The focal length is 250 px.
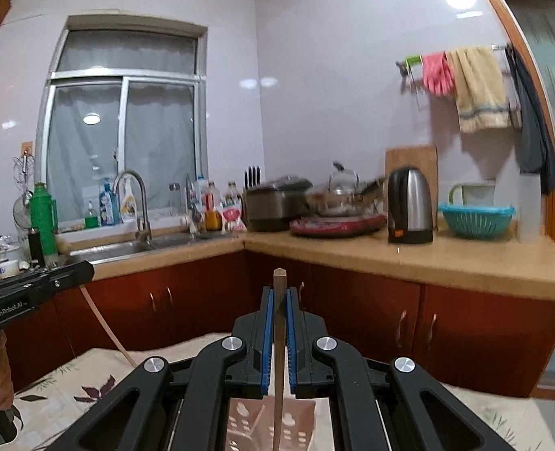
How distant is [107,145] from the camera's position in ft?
4.092

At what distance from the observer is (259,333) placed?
83mm

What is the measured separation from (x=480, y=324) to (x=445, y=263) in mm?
164

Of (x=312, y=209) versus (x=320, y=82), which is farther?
(x=320, y=82)

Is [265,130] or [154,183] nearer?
[154,183]

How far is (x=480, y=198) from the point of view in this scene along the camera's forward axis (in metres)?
0.611

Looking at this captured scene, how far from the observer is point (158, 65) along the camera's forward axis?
1.417 meters

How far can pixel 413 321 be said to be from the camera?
491 mm

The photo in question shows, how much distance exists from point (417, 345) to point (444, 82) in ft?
3.010

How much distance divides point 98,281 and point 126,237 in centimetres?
59.1

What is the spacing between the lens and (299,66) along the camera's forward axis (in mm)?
1382

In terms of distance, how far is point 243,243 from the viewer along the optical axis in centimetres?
101.6

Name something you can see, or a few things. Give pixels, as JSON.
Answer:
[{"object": "floral cloth", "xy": [77, 384]}, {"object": "darker wooden chopstick", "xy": [278, 360]}]

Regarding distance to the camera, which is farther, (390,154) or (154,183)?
(154,183)

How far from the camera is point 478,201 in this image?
62.1cm

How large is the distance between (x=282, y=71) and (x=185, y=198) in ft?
3.542

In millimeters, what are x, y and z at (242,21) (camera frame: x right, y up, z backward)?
(-298, 1728, -1570)

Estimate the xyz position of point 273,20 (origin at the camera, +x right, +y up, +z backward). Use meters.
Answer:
(-0.035, 1.618, -1.480)
